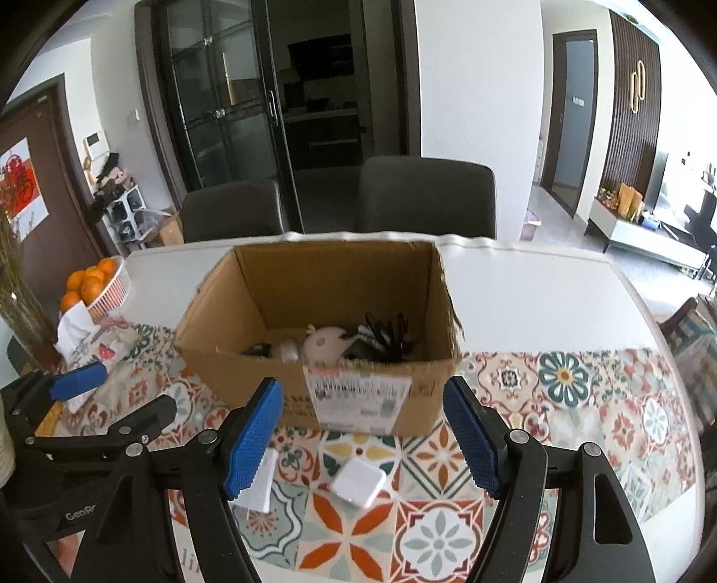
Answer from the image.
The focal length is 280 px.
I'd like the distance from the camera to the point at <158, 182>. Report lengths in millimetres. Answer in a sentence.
I'd estimate 1341 mm.
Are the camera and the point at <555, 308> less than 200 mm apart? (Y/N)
N
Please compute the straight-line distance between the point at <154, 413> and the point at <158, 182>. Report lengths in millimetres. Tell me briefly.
1982 mm
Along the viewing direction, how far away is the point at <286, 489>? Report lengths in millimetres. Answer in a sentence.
The camera is 243 mm from the point at <286, 489>.
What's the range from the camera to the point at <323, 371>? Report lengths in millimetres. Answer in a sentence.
The camera is 183 mm from the point at <323, 371>.
